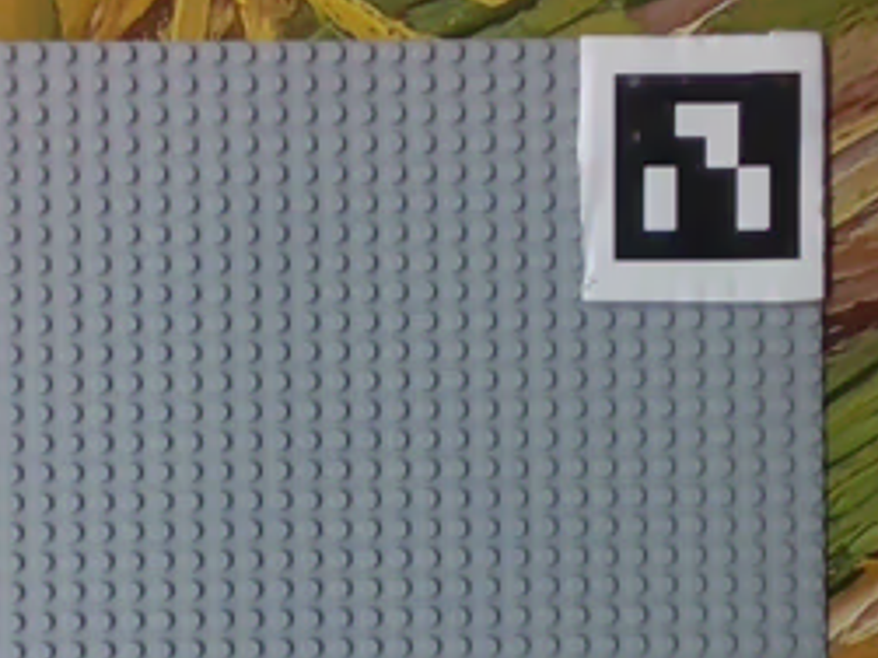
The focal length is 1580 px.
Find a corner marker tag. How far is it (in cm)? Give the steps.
Position in the image: (697, 106)
Opposite edges: (701, 40), (701, 299)
Span in the image = 299 - 40 = 259 px
True span ~ 6.9 cm
Distance from the camera = focal length * true span / span in the image = 1580 * 6.9 / 259 = 42.1 cm
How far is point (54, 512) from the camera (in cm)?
41.9
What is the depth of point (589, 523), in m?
0.42
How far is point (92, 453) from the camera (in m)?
0.42
